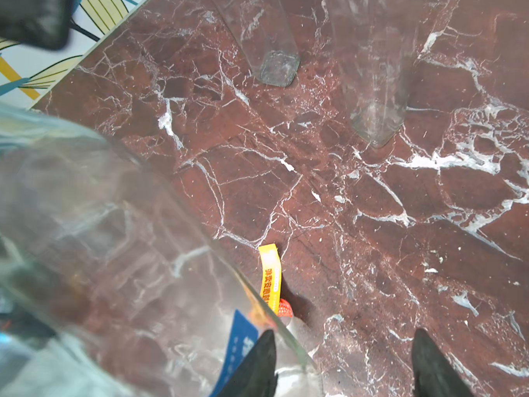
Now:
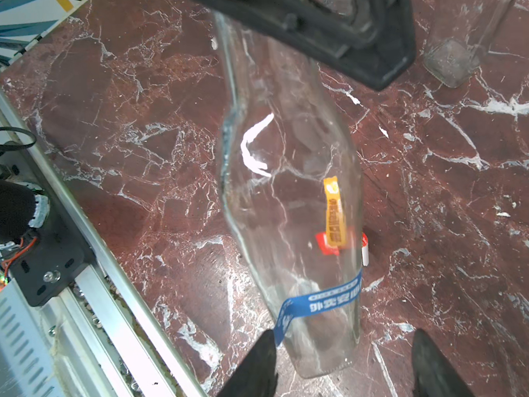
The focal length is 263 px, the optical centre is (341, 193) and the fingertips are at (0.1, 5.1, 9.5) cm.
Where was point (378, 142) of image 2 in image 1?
[311, 207]
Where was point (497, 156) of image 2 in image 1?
[422, 211]
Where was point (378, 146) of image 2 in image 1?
[311, 211]
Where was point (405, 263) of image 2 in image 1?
[339, 329]
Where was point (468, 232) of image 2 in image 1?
[398, 292]
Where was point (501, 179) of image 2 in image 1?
[427, 234]
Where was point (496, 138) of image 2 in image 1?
[421, 193]
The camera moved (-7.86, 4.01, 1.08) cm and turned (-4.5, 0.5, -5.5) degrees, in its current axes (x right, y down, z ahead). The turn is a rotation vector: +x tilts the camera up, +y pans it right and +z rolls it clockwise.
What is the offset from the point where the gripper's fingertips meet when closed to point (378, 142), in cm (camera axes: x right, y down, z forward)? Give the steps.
In image 1: (311, 207)
Lens distortion: small
Corrected for the turn = (311, 207) rotated by (4.5, -0.5, 5.5) degrees = (308, 183)
Disparity in x = 308 - 378 = -70 px
Pixels from centre = 308 - 341 = -33 px
Depth = (focal length · move right - pixels from centre · move ahead) / disparity = (263 · (-7.86) - (-33) · 1.08) / (-70) = (-2067.18 - (-35.64)) / (-70) = -2031.54 / (-70) = 29.0 cm
Right of the camera ≈ 4.0 cm
Down from the camera ≈ -5.2 cm
Offset = (right, down, depth) - fingertips = (4.0, -5.2, 29.0) - (0.1, 5.1, 9.5) = (3.9, -10.3, 19.5) cm
If I closed now, would that point be between the fingertips? no
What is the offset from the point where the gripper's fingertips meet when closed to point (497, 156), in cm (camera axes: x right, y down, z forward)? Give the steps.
In image 1: (422, 211)
Lens distortion: small
Corrected for the turn = (422, 211) rotated by (4.5, -0.5, 5.5) degrees = (418, 198)
Disparity in x = 418 - 497 = -79 px
Pixels from centre = 418 - 341 = 77 px
Depth = (focal length · move right - pixels from centre · move ahead) / disparity = (263 · (-7.86) - 77 · 1.08) / (-79) = (-2067.18 - 83.16) / (-79) = -2150.34 / (-79) = 27.2 cm
Right of the camera ≈ 16.1 cm
Down from the camera ≈ -3.6 cm
Offset = (right, down, depth) - fingertips = (16.1, -3.6, 27.2) - (0.1, 5.1, 9.5) = (16.0, -8.7, 17.7) cm
If I closed now, would that point be between the fingertips? no
